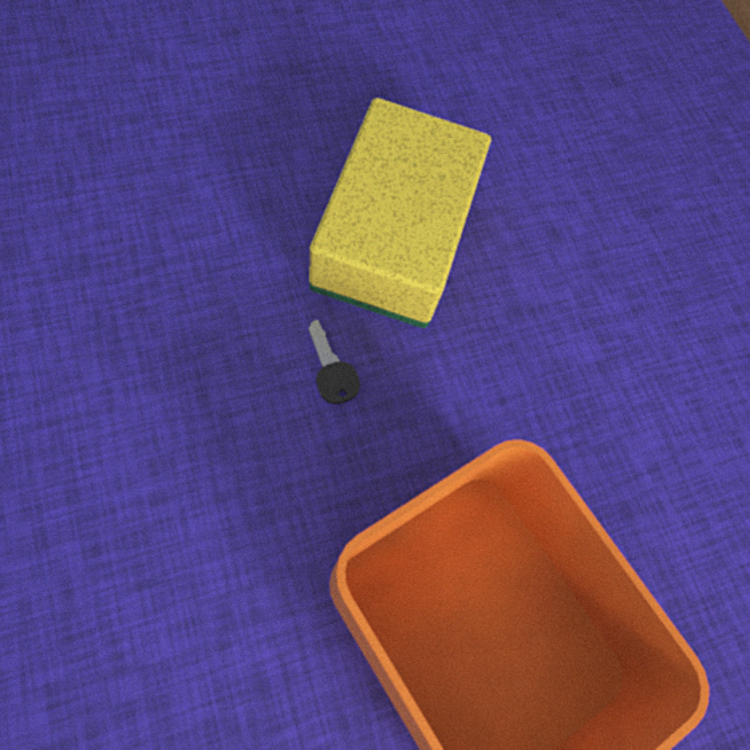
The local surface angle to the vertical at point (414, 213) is 90 degrees.
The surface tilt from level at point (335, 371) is 0 degrees.
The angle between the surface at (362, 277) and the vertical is 0 degrees.
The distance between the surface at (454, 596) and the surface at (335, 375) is 11.5 cm.
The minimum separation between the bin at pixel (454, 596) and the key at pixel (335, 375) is 6.0 cm.
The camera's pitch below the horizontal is 68 degrees.
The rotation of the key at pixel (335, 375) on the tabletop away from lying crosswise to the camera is 69 degrees.
